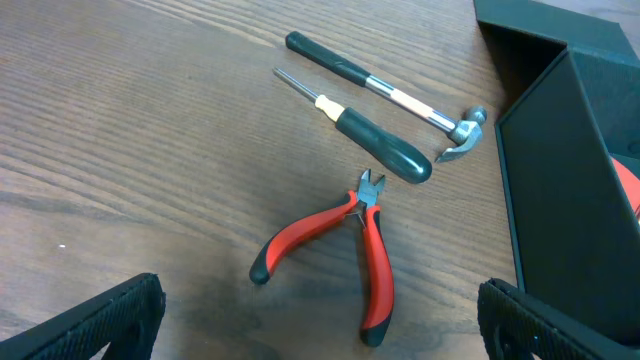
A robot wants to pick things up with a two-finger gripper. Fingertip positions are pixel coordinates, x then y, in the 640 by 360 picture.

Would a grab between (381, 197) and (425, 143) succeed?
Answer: Yes

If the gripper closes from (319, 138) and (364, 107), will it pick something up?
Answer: Yes

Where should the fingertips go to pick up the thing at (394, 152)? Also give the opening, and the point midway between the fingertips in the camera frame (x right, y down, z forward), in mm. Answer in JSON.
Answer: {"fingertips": [[355, 179], [406, 127]], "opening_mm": 68, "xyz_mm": [43, -21, 238]}

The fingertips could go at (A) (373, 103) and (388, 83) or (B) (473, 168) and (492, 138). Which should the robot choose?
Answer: A

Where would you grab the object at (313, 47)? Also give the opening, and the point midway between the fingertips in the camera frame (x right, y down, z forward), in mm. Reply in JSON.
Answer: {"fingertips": [[352, 97], [381, 75]], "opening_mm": 42, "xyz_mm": [38, -80, 274]}

